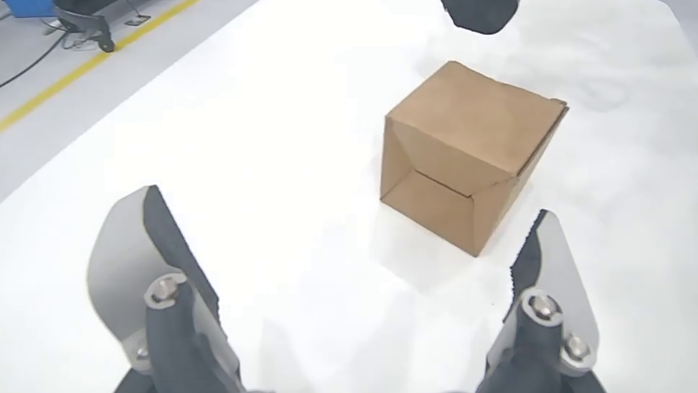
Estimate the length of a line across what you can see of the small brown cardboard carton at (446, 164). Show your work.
Physical size ≈ 10.8 cm
Endpoints: (414, 221), (496, 80)
Size in the image = sqrt((496 - 414)^2 + (221 - 80)^2) = 163 px
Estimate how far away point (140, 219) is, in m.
0.085
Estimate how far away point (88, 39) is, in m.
1.796
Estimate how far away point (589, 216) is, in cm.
25.3
